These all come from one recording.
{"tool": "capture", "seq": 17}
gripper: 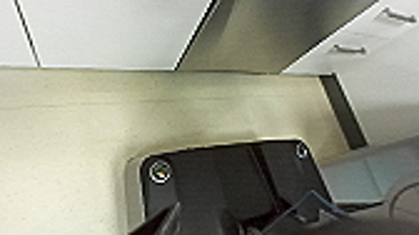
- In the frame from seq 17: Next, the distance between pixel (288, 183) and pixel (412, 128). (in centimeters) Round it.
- 89 centimetres.
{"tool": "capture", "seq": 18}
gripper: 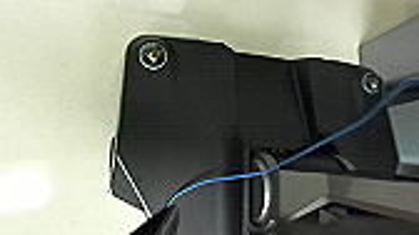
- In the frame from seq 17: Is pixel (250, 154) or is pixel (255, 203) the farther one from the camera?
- Pixel (250, 154).
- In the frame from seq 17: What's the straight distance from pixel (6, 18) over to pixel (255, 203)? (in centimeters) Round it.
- 85 centimetres.
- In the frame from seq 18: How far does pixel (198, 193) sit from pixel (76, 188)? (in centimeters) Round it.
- 43 centimetres.
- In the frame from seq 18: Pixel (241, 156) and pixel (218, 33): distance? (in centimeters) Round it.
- 55 centimetres.
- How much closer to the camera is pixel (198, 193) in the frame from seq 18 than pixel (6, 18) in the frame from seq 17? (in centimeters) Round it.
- 17 centimetres.
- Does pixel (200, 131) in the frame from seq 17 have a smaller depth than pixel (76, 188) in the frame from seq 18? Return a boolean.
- False
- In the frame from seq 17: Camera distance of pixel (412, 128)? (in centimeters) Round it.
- 116 centimetres.
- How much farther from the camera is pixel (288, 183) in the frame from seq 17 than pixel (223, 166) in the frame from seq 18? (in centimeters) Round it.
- 34 centimetres.
